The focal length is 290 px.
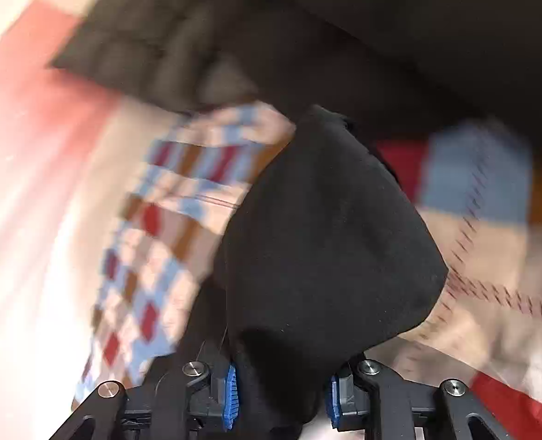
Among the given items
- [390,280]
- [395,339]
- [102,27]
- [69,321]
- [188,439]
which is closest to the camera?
[188,439]

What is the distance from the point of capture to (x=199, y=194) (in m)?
0.42

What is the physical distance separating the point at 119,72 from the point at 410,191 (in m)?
0.62

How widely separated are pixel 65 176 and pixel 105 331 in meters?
0.37

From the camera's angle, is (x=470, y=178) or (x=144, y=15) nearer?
(x=470, y=178)

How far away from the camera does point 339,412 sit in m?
0.06

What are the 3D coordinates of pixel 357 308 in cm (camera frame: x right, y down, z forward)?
(2.7, 2.7, 8.2)

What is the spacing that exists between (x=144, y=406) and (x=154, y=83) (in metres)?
0.64

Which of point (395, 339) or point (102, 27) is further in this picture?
point (102, 27)

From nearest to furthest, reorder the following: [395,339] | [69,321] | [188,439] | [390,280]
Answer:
[188,439]
[390,280]
[395,339]
[69,321]

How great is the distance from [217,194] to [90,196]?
0.40 meters

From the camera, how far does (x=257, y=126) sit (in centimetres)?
38.3

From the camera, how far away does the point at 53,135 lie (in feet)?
1.64

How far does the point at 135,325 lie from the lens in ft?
1.47

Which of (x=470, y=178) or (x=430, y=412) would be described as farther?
(x=470, y=178)

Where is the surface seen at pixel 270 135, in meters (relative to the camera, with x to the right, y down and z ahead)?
(-0.001, -0.105, 0.344)

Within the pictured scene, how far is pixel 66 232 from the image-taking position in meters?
0.55

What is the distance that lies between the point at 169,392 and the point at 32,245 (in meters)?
0.69

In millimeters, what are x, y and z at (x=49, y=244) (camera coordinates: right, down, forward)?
(-523, 43, 523)

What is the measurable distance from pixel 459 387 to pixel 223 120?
1.643 ft

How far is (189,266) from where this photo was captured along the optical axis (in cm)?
37.8

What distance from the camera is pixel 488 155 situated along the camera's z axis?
14.2 centimetres

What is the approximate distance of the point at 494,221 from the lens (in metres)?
0.13
